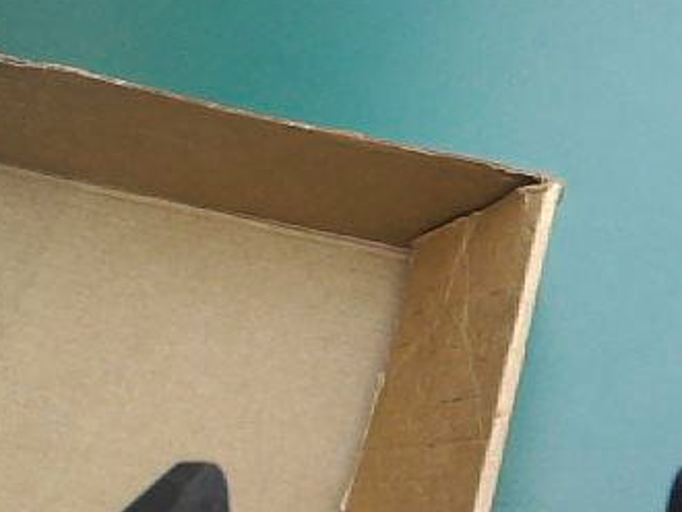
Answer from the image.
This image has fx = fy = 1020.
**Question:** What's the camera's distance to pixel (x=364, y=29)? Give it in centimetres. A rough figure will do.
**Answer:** Approx. 51 centimetres

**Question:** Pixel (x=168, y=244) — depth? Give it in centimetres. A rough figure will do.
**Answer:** Approx. 47 centimetres

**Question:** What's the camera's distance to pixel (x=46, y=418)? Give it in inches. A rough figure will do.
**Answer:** Approx. 18 inches

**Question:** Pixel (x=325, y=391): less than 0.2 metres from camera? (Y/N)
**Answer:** N

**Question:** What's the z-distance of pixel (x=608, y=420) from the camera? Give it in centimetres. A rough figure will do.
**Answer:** Approx. 41 centimetres

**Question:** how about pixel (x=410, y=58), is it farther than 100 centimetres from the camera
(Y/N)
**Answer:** N

